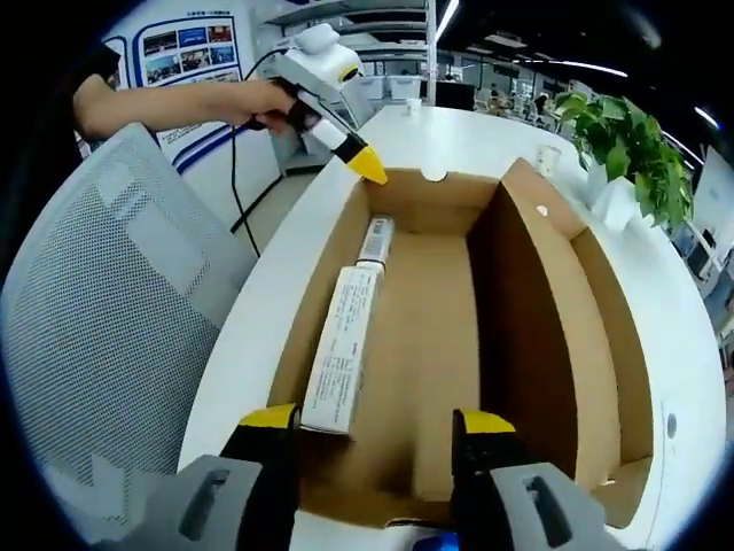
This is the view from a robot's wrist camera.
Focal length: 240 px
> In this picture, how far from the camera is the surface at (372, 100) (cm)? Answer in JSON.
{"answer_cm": 160.1}
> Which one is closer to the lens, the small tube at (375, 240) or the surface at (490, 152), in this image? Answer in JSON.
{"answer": "small tube at (375, 240)"}
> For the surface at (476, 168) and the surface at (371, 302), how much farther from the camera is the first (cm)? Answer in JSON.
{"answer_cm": 28.3}
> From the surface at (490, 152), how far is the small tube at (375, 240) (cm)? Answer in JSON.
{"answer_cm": 54.2}
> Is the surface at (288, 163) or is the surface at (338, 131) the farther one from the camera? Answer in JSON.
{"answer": "surface at (288, 163)"}
